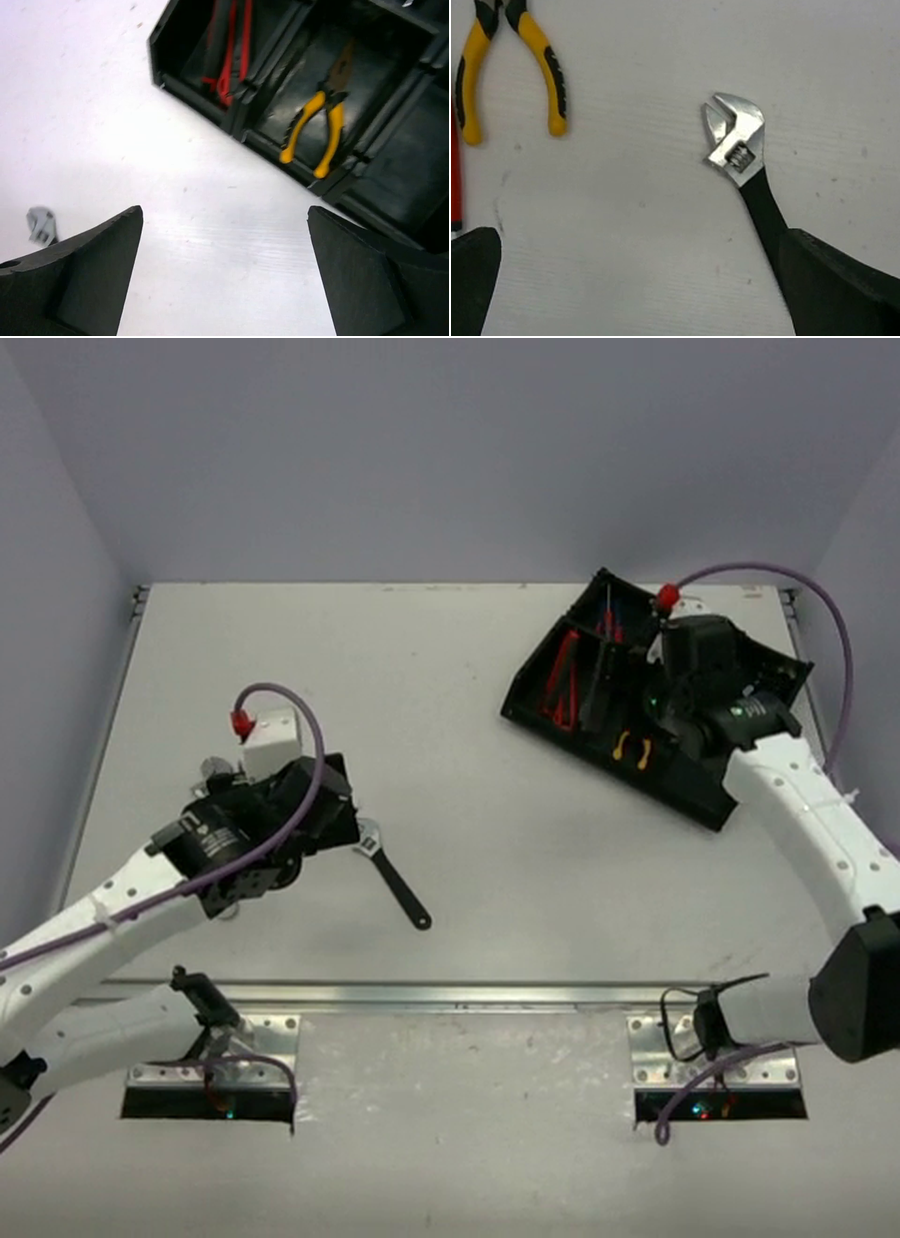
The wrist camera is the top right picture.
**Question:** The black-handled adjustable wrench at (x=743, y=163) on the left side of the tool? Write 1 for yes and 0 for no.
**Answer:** 0

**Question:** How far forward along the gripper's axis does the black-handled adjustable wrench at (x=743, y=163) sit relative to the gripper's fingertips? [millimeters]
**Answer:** 129 mm

